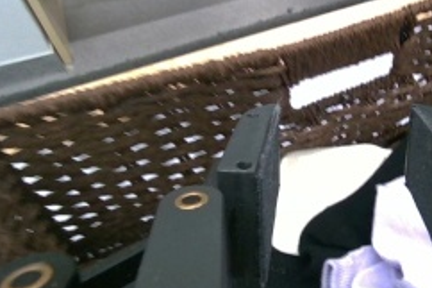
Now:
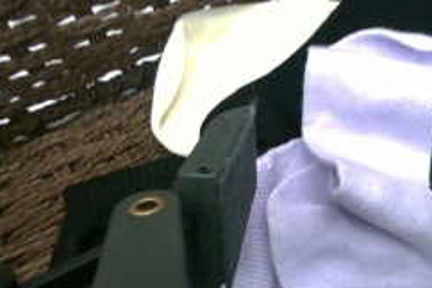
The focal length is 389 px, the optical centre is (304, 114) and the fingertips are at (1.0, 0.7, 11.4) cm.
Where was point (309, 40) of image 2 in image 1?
[369, 177]
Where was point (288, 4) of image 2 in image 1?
[352, 149]
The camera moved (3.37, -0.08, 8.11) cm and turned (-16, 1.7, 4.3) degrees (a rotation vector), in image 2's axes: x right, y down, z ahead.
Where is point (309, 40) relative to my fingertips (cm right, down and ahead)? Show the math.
In image 1: (369, 177)
Lens distortion: small
With the camera's turn undone = (369, 177) rotated by (16, -1.7, -4.3) degrees = (357, 63)
Shift in x = 357 - 309 = 48 px
Pixels from centre = 357 - 304 = 53 px
Depth = (focal length * move right - pixels from centre * move ahead) / shift = (389 * 3.37 - 53 * 8.11) / 48 = (1310.93 - 429.83) / 48 = 881.1 / 48 = 18.4 cm
Right of the camera = (x - centre x) * depth / focal length = (309 - 304) * 18.4 / 389 = 0.2 cm
Down from the camera = (y - centre y) * depth / focal length = (40 - 114) * 18.4 / 389 = -3.5 cm
Offset = (right, down, depth) - fingertips = (0.2, -3.5, 18.4) - (1.0, 0.7, 11.4) = (-0.8, -4.2, 7.0) cm
Is that point where the fingertips would close? no
